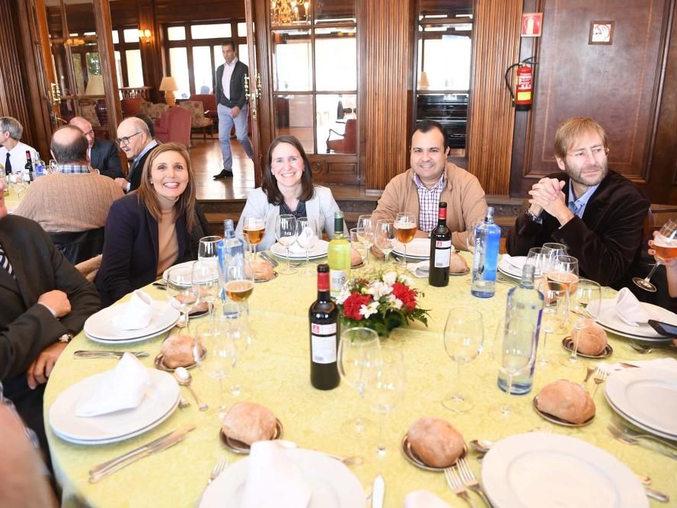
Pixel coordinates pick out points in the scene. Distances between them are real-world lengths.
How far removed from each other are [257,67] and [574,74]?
3031 mm

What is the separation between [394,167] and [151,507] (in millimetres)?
4452

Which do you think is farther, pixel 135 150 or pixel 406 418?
pixel 135 150

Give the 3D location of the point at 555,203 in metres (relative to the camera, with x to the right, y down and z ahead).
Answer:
(0.92, -0.21, 2.17)

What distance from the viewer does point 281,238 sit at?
2.14 meters

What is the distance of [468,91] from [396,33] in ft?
2.85

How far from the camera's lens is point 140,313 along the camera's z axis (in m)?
1.54

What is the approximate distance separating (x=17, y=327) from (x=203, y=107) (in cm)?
1220

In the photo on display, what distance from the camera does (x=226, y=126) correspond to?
6.90m

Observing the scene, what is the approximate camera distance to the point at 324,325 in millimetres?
1128

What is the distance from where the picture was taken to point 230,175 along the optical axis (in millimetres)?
7188

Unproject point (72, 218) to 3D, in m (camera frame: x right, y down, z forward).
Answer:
(-1.42, -0.19, 2.78)

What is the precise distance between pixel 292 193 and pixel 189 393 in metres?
1.74

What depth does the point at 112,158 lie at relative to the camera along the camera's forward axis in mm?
4879

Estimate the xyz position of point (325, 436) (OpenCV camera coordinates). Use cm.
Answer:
(-3, 38, 107)

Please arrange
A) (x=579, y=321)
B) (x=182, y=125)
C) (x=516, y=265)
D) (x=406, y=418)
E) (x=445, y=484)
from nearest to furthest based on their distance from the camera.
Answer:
(x=445, y=484) < (x=406, y=418) < (x=579, y=321) < (x=516, y=265) < (x=182, y=125)

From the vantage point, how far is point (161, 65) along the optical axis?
12.9 metres

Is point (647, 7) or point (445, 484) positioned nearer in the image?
point (445, 484)

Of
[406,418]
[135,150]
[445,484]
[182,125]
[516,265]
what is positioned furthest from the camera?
[182,125]

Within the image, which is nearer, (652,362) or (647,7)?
(652,362)

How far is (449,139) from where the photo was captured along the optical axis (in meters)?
5.13

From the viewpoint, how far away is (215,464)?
991 millimetres

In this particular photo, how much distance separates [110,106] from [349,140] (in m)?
2.79
